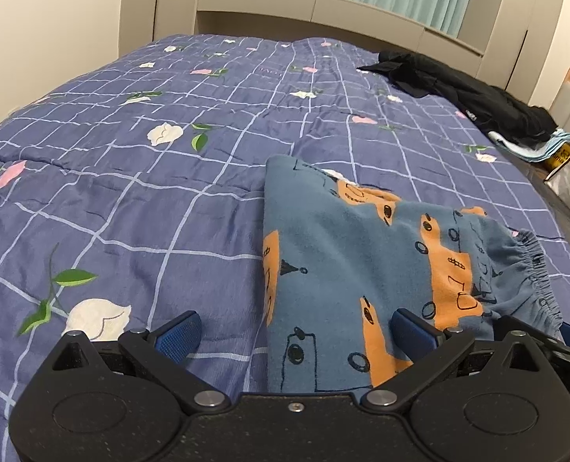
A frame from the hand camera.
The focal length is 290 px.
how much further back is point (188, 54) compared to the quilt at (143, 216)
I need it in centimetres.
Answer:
45.7 centimeters
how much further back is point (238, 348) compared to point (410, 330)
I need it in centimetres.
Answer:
3.3 centimeters
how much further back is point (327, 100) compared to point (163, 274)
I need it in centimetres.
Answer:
28.6 centimeters
